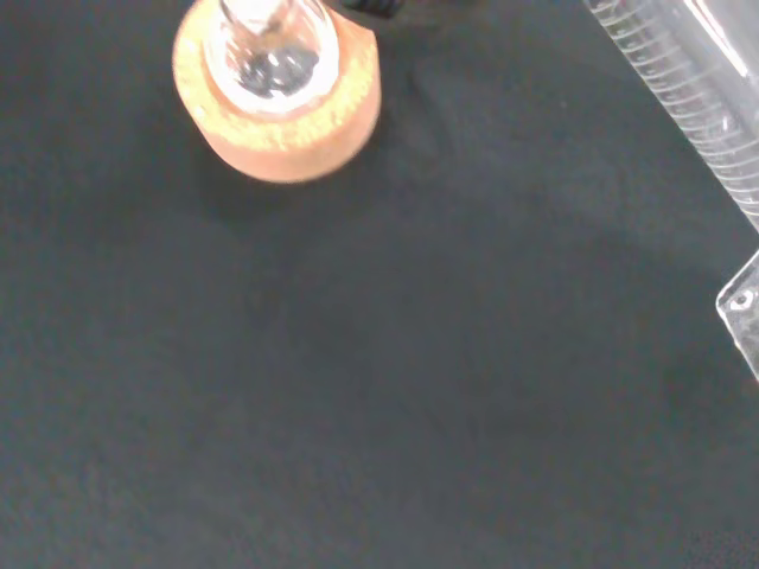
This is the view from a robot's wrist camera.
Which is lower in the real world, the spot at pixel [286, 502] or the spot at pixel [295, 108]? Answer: The spot at pixel [286, 502]
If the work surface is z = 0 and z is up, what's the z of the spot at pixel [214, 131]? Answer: 2.9 centimeters
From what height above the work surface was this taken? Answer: 28.2 centimeters
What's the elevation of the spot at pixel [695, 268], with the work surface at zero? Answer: 0.0 centimeters
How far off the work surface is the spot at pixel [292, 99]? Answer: 3.3 centimeters
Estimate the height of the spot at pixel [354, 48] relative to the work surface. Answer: 3.1 centimeters
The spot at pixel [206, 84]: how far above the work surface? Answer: 3.3 centimeters
